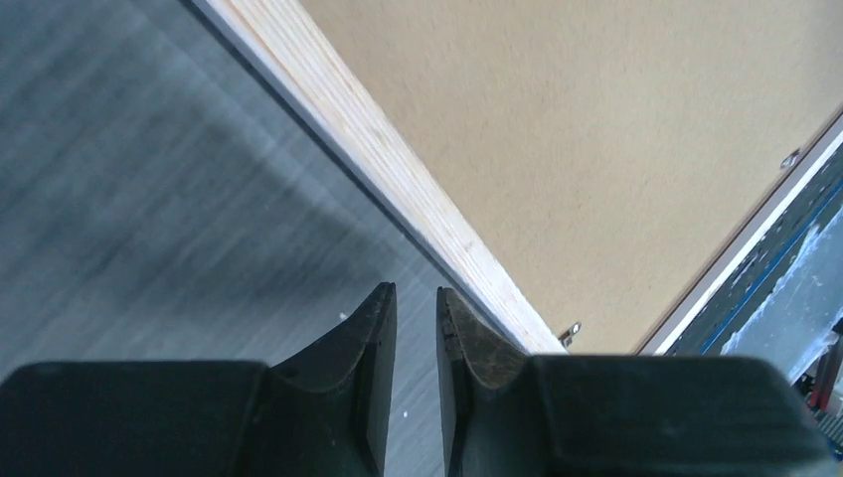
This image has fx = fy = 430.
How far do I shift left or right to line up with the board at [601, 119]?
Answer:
3.3 inches to the right
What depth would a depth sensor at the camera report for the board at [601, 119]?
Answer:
7.5 inches
